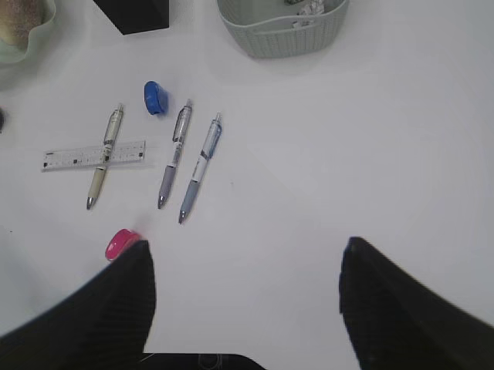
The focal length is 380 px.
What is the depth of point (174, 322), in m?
0.45
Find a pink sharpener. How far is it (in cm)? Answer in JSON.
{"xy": [124, 239], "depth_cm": 45.1}
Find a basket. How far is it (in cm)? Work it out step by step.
Position in the image: (259, 25)
Endpoints: (228, 28), (339, 28)
Span in pixels = 339 − 228 = 111 px
Actual span ≈ 13.1 cm
Distance from the camera = focal length × actual span / span in pixels = 380 × 13.1 / 111 = 44.8 cm
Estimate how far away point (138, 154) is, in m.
0.50
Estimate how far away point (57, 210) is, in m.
0.51
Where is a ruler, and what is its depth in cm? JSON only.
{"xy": [127, 152], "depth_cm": 50.9}
